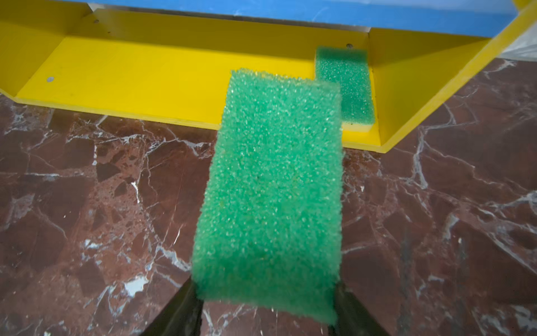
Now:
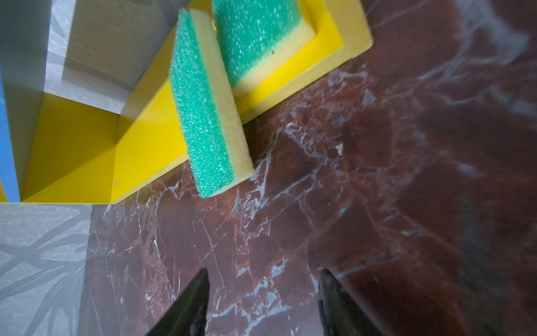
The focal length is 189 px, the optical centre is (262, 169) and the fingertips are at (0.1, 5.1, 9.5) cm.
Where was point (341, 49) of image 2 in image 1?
[377, 146]
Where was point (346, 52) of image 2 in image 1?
[377, 149]
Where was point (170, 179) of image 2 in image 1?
[187, 134]
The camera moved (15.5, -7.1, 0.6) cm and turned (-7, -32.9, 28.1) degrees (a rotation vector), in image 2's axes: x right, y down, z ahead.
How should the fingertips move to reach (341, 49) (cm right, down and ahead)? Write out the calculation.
Same point in image 1: (377, 146)
Lens distortion: small
Without the rotation = (377, 146) rotated by (7, 32.9, -28.1) degrees = (590, -56)
Disparity in x = 590 - 341 = 249 px
Pixels from centre = 590 - 262 = 328 px
Depth = (focal length × move right - pixels from centre × move ahead) / disparity = (189 × 15.5 - 328 × 0.6) / 249 = (2929.5 - 196.8) / 249 = 2732.7 / 249 = 11.0 cm
Right of the camera ≈ 4.6 cm
Down from the camera ≈ -6.5 cm
Offset = (right, down, depth) - fingertips = (4.6, -6.5, 11.0) - (0.1, 5.1, 9.5) = (4.5, -11.6, 1.5) cm
Between the fingers? no
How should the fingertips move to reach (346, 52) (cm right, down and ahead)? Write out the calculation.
Same point in image 1: (377, 149)
Lens distortion: small
Without the rotation = (377, 149) rotated by (7, 32.9, -28.1) degrees = (593, -51)
Disparity in x = 593 - 346 = 247 px
Pixels from centre = 593 - 262 = 331 px
Depth = (focal length × move right - pixels from centre × move ahead) / disparity = (189 × 15.5 - 331 × 0.6) / 247 = (2929.5 - 198.6) / 247 = 2730.9 / 247 = 11.1 cm
Right of the camera ≈ 5.0 cm
Down from the camera ≈ -6.4 cm
Offset = (right, down, depth) - fingertips = (5.0, -6.4, 11.1) - (0.1, 5.1, 9.5) = (4.9, -11.5, 1.6) cm
Between the fingers? no
